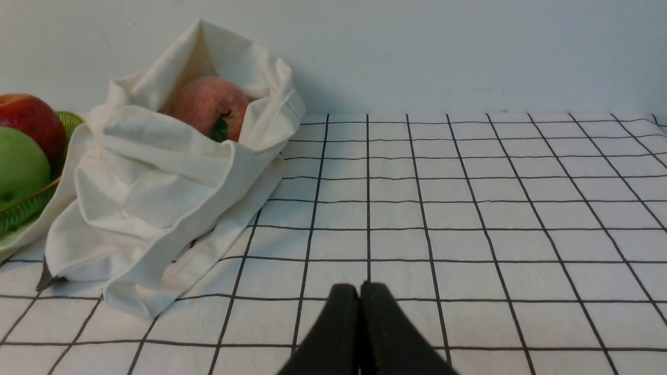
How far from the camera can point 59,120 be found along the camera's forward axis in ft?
1.640

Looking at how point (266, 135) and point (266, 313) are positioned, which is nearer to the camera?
point (266, 313)

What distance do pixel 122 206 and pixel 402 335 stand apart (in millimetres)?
345

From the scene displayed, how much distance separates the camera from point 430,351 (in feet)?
0.275

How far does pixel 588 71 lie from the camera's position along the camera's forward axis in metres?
0.548

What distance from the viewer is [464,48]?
54.2 centimetres

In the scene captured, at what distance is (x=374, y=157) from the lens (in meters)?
0.506

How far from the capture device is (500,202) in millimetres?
433

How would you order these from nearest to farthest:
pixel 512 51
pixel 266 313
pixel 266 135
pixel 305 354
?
pixel 305 354 → pixel 266 313 → pixel 266 135 → pixel 512 51

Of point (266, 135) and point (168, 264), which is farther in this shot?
point (266, 135)

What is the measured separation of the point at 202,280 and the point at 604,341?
0.284m

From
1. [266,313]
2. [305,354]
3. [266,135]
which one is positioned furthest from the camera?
[266,135]

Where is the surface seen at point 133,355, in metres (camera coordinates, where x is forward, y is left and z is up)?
(0.311, 0.137, -0.104)

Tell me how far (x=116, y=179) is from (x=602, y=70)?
52.4 centimetres

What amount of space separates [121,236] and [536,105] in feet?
1.574

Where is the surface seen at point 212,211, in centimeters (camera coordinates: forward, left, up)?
(38.2, 10.5, -1.2)

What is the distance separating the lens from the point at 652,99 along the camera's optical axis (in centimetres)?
56.4

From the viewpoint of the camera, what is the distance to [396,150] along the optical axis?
519 millimetres

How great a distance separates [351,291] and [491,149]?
1.438 feet

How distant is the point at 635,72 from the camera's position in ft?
1.790

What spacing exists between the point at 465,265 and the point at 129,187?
271 mm

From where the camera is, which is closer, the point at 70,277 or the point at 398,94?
the point at 70,277

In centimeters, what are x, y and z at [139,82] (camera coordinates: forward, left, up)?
(43.2, 18.6, 10.3)
